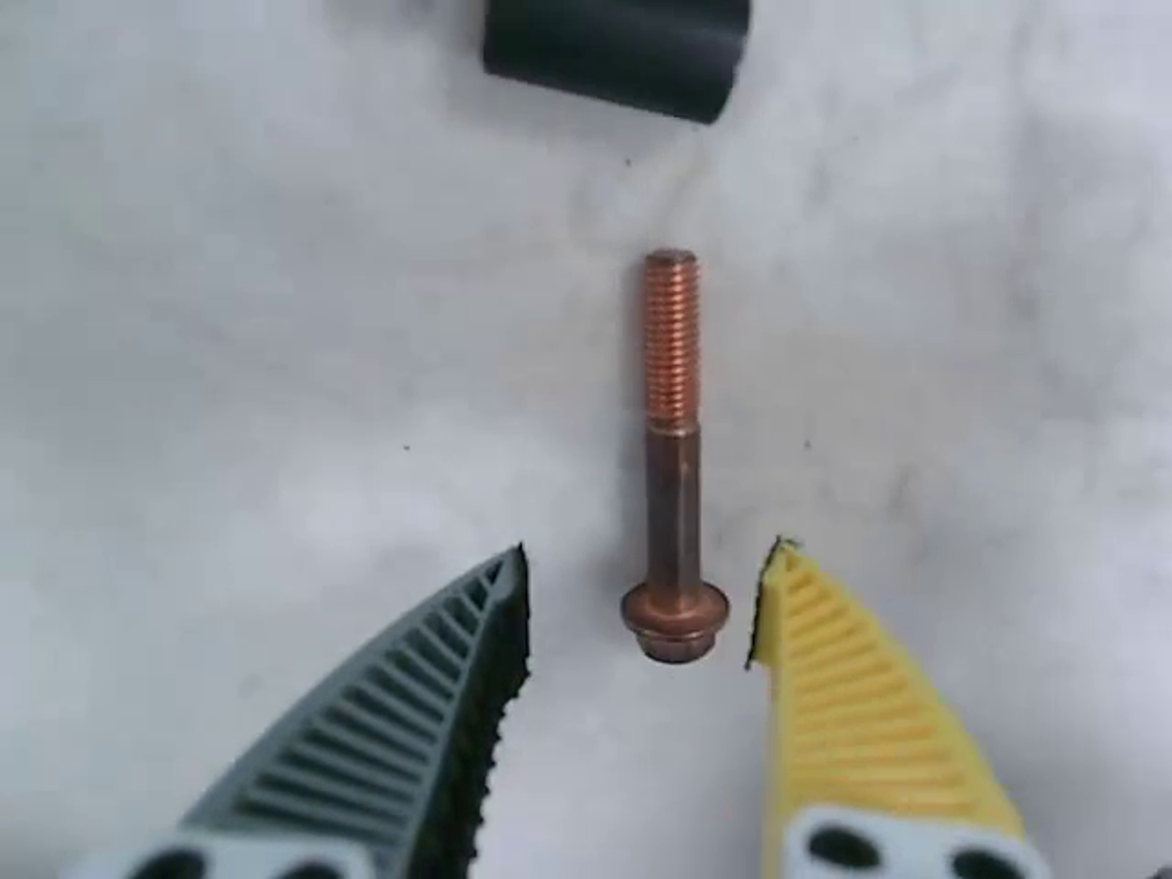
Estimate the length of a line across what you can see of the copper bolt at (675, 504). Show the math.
Actual span: about 7.8 cm
Edge pixels: (675, 251), (675, 661)
Apparent span = 661 - 251 = 410 px
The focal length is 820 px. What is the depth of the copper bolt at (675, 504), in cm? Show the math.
Depth = focal length * actual span / apparent span = 820 * 7.8 / 410 = 15.6 cm
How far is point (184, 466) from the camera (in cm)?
15.7
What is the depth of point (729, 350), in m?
0.151
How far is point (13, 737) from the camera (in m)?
0.179
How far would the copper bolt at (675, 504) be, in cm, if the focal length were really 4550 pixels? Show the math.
Depth = focal length * actual span / apparent span = 4550 * 7.8 / 410 = 86.6 cm
